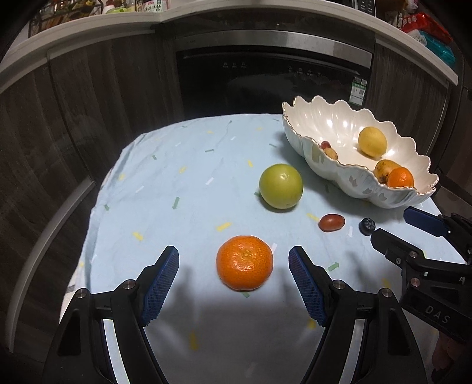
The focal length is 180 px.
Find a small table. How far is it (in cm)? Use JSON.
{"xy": [165, 177], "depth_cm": 23.7}
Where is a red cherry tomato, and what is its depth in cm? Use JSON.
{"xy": [331, 221], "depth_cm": 17.2}
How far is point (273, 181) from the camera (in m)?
0.176
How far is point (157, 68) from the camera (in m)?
0.438
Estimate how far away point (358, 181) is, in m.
0.151
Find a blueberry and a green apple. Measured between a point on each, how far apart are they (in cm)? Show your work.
Blueberry: at (366, 226), depth ≈ 16.5 cm
Green apple: at (280, 185), depth ≈ 17.4 cm
Offset across the image ≈ 11.5 cm
Depth offset = 17.4 - 16.5 = 0.9 cm
Straight-line distance = √(offset across the image² + depth offset²) = √(11.5² + 0.9²) = 11.5 cm
